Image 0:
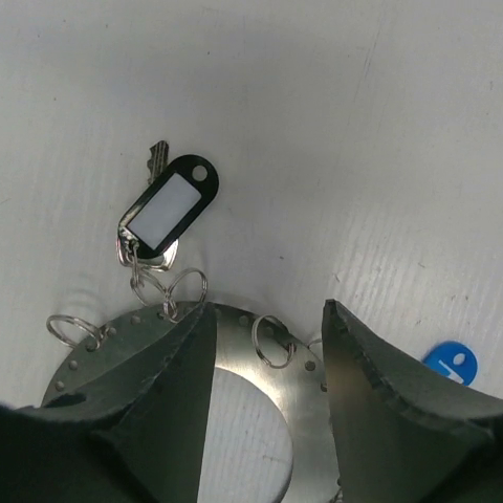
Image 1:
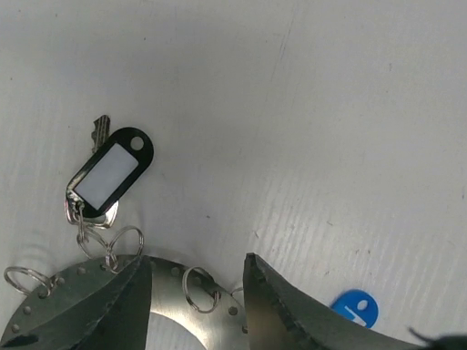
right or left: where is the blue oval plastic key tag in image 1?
Right.
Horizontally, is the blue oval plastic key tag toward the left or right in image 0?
Right.
